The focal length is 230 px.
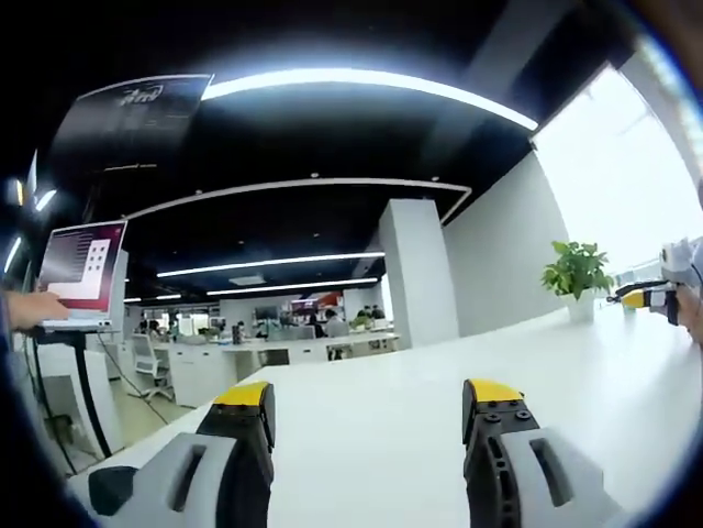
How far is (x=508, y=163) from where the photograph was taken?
2.06m

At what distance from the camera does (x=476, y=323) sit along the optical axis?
2.77m

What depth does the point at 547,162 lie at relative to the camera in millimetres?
1504

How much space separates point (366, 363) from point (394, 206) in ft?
7.47

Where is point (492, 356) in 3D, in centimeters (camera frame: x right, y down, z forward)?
(38.3, 23.8, 57.8)

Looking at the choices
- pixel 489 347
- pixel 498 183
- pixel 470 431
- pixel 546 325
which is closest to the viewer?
pixel 470 431

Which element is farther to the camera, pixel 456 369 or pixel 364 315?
pixel 364 315

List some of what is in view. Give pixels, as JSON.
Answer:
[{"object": "white table", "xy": [570, 374]}]

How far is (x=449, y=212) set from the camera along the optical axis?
10.486ft

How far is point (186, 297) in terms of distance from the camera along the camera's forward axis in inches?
152.39

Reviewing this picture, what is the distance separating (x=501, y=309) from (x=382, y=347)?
2196 millimetres

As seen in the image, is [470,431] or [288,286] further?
[288,286]

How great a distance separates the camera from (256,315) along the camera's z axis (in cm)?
402.7

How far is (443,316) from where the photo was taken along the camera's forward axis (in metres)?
2.55

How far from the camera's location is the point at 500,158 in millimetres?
2072

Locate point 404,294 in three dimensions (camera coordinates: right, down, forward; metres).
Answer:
(0.479, 0.209, 2.594)

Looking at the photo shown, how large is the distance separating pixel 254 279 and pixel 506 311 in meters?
4.16

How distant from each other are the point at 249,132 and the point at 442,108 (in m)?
1.66
